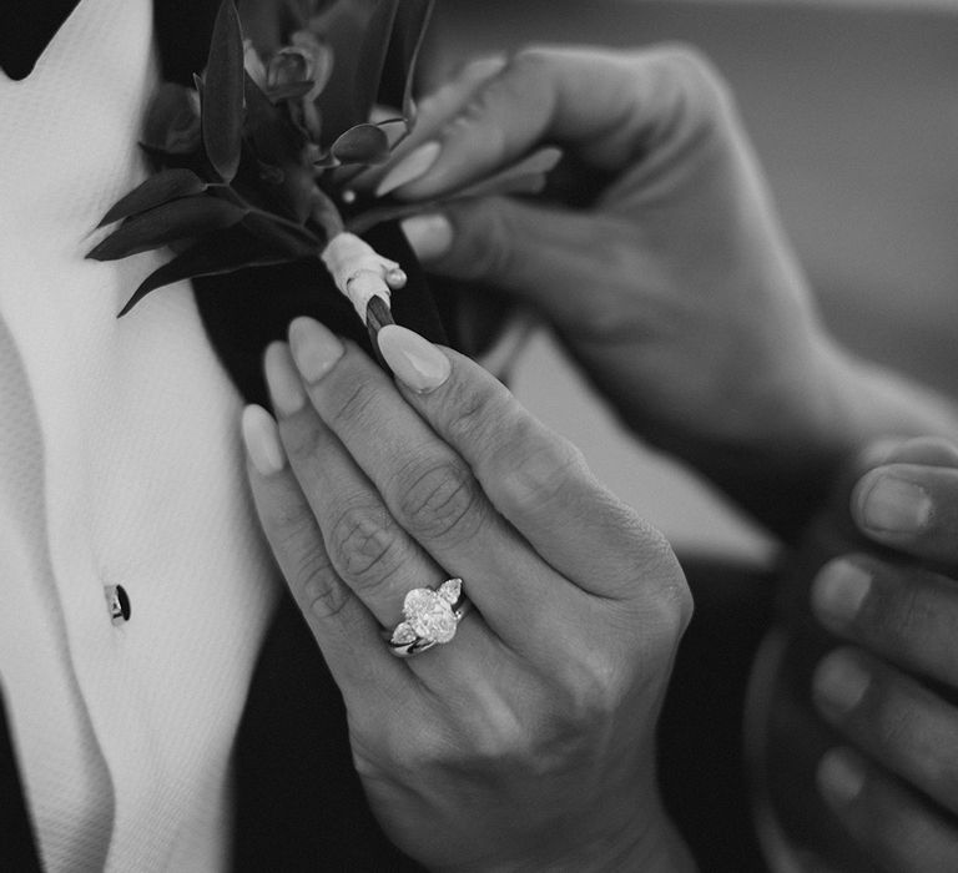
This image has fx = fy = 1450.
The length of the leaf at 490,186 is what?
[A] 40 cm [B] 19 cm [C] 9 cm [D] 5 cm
D

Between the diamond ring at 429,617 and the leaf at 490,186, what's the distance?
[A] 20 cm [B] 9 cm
B

